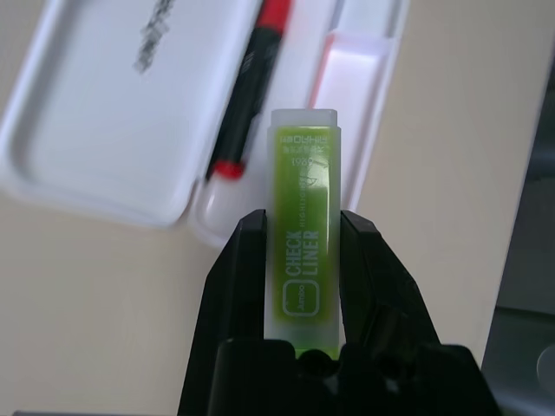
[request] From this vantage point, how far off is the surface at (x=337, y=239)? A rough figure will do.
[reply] That's 4in.
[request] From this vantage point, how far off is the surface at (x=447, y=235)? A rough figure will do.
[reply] That's 7in.
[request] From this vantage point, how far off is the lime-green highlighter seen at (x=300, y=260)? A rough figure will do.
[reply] That's 4in.
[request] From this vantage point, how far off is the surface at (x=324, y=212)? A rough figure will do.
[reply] That's 4in.
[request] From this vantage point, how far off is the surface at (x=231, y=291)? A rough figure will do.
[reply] That's 3in.
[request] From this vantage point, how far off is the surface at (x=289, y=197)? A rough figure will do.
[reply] That's 4in.
